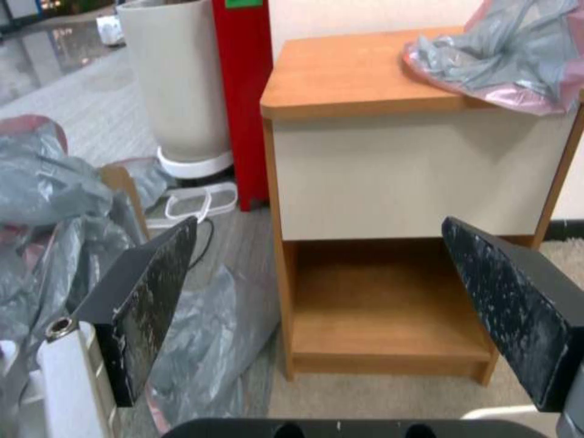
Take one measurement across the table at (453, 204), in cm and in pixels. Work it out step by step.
True size ≈ 38.0 cm
Edges: (270, 199), (554, 207)
Size in the image = √((554 - 270)² + (207 - 199)²) = 284 px
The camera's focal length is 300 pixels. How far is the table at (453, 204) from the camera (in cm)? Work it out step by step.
Depth = focal length × true size / size in the image = 300 × 38.0 / 284 = 40.1 cm
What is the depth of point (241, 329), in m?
0.57
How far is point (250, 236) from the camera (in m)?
0.92
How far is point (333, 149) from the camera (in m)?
0.38
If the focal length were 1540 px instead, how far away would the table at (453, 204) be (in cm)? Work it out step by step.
Depth = focal length × true size / size in the image = 1540 × 38.0 / 284 = 206.1 cm
